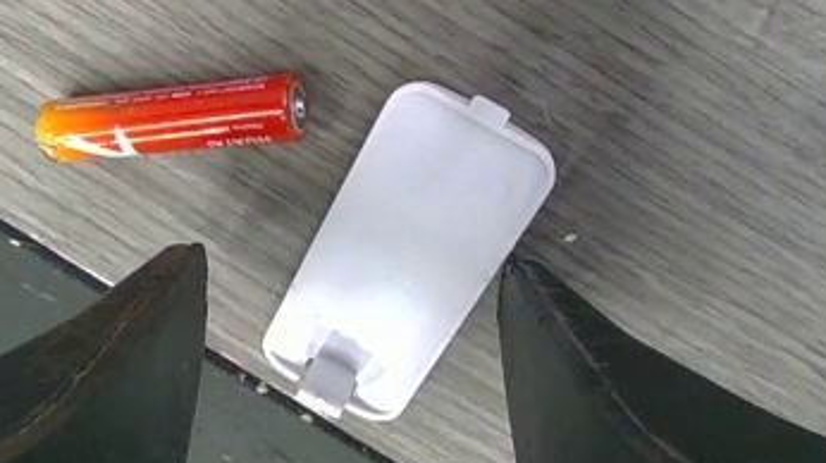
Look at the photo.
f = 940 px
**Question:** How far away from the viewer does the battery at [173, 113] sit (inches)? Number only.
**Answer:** 5.5

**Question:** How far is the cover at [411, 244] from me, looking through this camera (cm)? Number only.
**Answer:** 15.0

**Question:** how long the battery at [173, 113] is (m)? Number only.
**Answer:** 0.044

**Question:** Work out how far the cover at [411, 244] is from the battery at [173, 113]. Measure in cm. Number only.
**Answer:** 4.3

